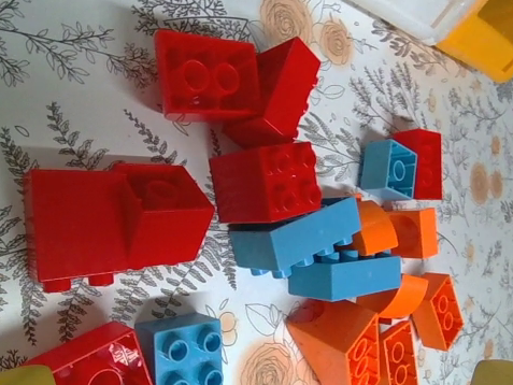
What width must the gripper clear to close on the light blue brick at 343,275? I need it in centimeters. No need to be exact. 3
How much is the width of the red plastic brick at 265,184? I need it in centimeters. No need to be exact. 3
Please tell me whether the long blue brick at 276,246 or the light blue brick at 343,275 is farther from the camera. light blue brick
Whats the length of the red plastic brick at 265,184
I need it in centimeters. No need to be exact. 5
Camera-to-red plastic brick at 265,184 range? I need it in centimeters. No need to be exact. 17
